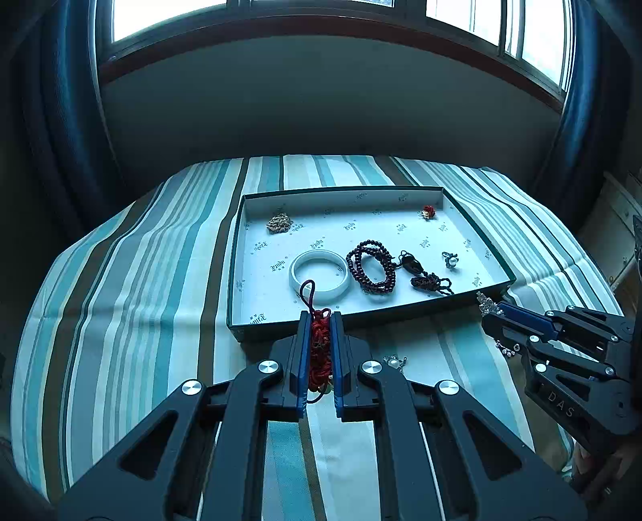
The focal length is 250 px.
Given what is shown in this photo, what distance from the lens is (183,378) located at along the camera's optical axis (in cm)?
18.9

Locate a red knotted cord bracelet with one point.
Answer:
[319, 344]

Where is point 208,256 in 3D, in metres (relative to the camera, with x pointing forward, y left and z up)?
(0.300, 0.148, 0.004)

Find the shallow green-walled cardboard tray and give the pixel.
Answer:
(235, 320)

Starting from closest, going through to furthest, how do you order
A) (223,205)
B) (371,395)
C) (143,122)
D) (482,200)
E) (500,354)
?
(371,395) < (500,354) < (223,205) < (482,200) < (143,122)

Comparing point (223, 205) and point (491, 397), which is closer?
point (491, 397)

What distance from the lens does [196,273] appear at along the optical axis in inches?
10.96

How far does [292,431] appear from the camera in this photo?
16.6 cm

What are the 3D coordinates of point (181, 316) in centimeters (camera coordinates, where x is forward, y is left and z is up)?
(23.3, 15.1, -6.2)

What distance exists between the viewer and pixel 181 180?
0.486 meters

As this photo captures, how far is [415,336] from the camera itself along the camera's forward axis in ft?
0.754

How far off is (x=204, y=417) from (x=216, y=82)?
80.5cm

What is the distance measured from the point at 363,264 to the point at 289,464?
0.231 metres

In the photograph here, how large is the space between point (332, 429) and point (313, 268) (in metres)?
0.178

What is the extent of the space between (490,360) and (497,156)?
1050 mm

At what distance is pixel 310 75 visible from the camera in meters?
0.586

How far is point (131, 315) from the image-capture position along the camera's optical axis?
0.225 metres

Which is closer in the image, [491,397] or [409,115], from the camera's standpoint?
[491,397]

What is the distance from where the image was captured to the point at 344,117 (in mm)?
696
